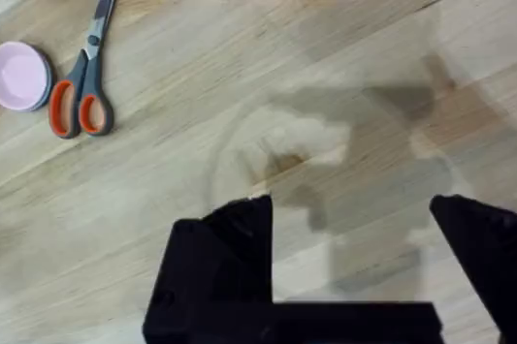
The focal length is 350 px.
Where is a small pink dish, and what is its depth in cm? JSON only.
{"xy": [19, 75], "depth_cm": 42.2}
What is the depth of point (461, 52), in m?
0.357
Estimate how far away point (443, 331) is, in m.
0.390
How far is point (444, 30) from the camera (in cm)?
35.7
